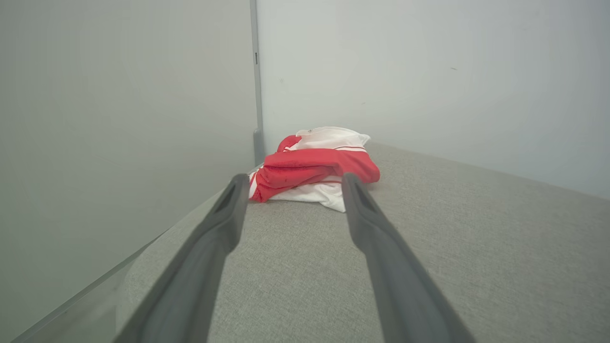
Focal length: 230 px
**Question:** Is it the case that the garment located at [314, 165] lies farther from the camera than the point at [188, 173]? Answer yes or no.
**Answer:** no

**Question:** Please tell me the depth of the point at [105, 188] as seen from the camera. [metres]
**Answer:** 0.514 metres

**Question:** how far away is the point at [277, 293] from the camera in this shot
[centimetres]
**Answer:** 23.2 centimetres

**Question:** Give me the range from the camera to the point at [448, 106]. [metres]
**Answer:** 0.585 metres

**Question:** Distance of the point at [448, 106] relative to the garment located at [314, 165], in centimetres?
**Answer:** 47.2 centimetres

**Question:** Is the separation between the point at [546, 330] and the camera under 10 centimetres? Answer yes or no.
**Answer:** no

